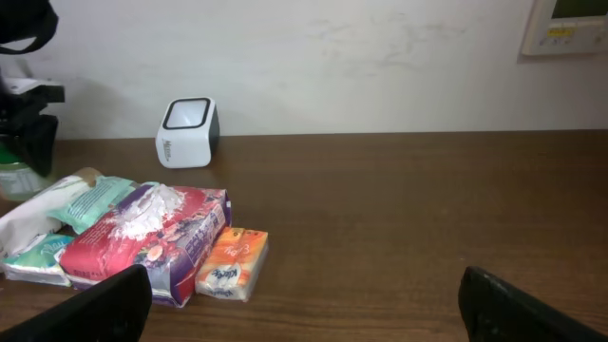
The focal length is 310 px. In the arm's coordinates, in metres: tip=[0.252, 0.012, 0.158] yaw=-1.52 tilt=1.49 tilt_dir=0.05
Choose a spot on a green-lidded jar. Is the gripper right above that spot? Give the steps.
Green-lidded jar: at (22, 181)
Going straight down, the gripper lands: below the picture
Offset right in the picture ≈ -0.345 m
Offset up in the picture ≈ 0.249 m
Picture right, in the arm's axes = (cos(yaw), sin(yaw)) = (cos(-1.52), sin(-1.52)) = (0.051, -0.999)
Picture up, in the arm's axes = (-sin(yaw), cos(yaw)) = (0.999, 0.051)
Move = offset right × picture right + offset up × picture up = -0.345 × (0.051, -0.999) + 0.249 × (0.999, 0.051) = (0.231, 0.357) m
New position = tip + move = (0.252, 0.012) + (0.231, 0.357) = (0.483, 0.369) m
Distance to move = √(0.231² + 0.357²) = 0.425 m
Lined up (within 0.02 m)? 0.425 ≥ 0.02, so no
